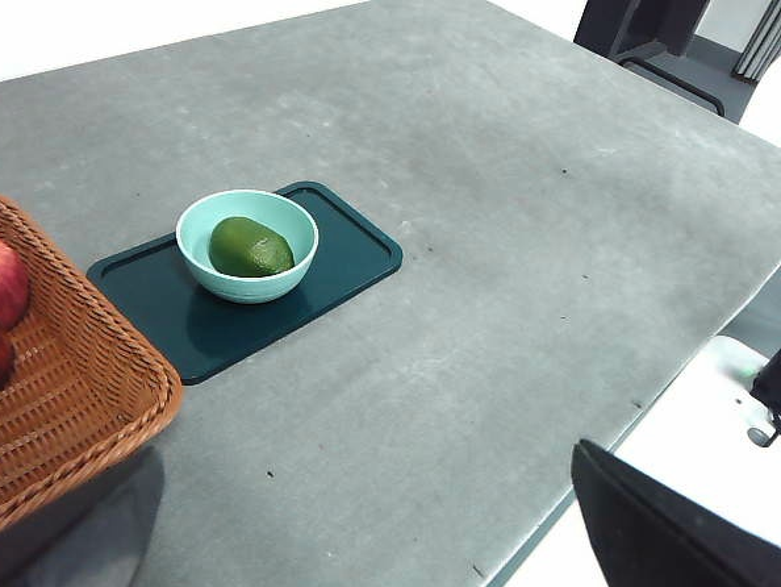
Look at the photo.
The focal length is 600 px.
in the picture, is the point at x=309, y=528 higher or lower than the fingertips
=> In the picture, the point at x=309, y=528 appears lower than the fingertips.
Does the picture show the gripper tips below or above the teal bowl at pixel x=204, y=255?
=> The gripper tips appear below the teal bowl at pixel x=204, y=255 in the picture.
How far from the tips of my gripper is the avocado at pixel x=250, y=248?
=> The fingertips are 16.5 inches from the avocado at pixel x=250, y=248.
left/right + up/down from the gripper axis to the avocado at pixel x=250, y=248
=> To line the gripper up with the avocado at pixel x=250, y=248 in its own frame, it should move 4.1 inches to the left and 2.2 inches down.
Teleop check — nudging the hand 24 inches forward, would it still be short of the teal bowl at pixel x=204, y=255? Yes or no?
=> no
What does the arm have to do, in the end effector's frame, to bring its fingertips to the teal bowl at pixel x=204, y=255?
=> In the gripper's own frame, the offset from the fingertips to the teal bowl at pixel x=204, y=255 is 5.9 inches to the left, 2.6 inches down and 16.4 inches forward.
